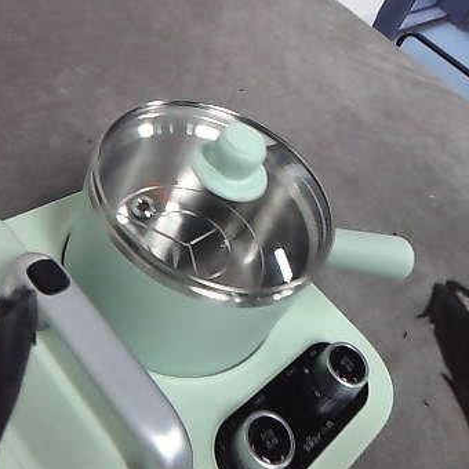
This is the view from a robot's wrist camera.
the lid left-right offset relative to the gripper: left: 3 centimetres
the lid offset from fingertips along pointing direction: 23 centimetres
